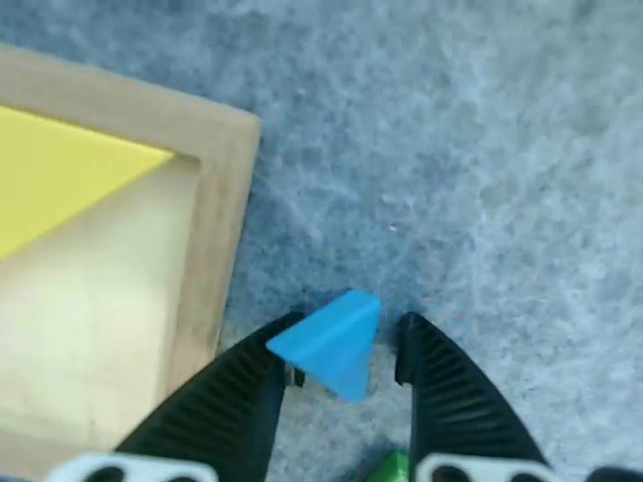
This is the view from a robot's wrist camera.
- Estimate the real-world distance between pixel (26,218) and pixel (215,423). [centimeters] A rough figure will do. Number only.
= 6
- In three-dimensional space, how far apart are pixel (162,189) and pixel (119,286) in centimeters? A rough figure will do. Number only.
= 3
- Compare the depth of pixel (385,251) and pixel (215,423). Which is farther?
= pixel (385,251)
